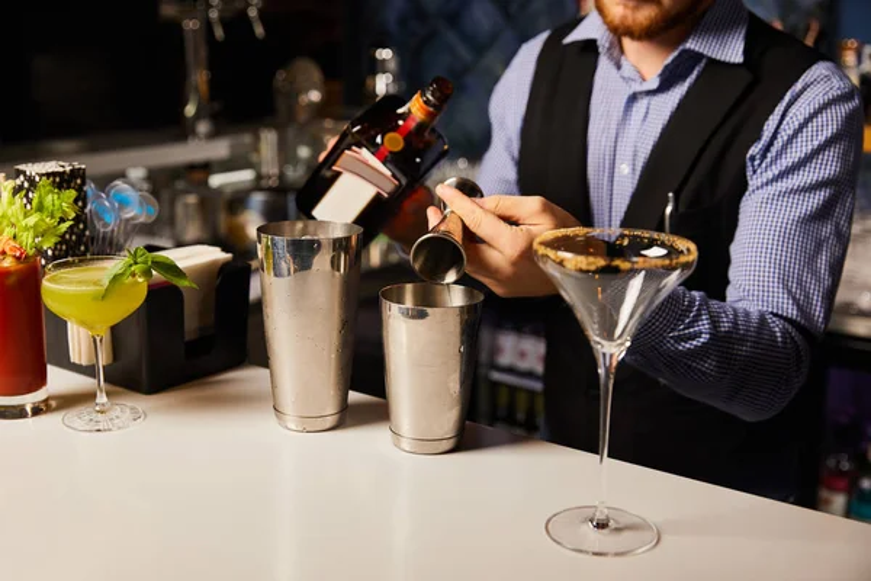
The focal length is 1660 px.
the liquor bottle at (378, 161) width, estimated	0.1 meters
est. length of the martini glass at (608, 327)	0.2 meters
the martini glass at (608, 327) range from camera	1.2 meters
